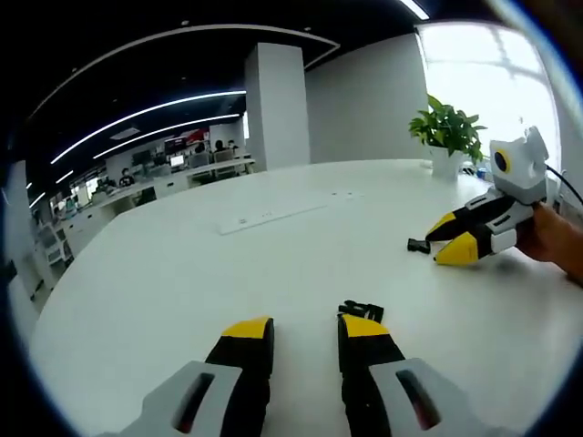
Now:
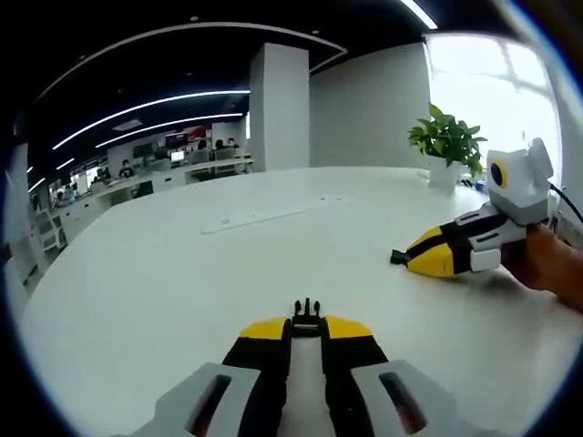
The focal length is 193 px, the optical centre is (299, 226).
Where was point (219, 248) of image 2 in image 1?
[235, 250]
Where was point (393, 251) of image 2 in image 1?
[409, 240]
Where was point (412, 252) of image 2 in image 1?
[429, 239]
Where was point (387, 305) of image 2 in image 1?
[410, 293]
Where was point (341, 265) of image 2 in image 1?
[361, 258]
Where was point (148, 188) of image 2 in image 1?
[151, 194]
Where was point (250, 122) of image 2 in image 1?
[248, 122]
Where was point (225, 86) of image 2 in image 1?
[220, 88]
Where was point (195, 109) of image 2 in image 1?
[191, 113]
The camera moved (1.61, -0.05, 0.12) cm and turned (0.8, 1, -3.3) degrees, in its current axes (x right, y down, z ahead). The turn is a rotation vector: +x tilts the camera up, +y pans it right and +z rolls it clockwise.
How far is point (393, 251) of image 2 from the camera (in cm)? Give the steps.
Same point in image 1: (409, 240)
Lens distortion: too large to triangulate
Depth by eye ≈ 19.0 cm
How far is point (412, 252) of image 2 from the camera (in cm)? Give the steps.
Same point in image 1: (429, 239)
Lens distortion: too large to triangulate
Depth by eye ≈ 18.1 cm
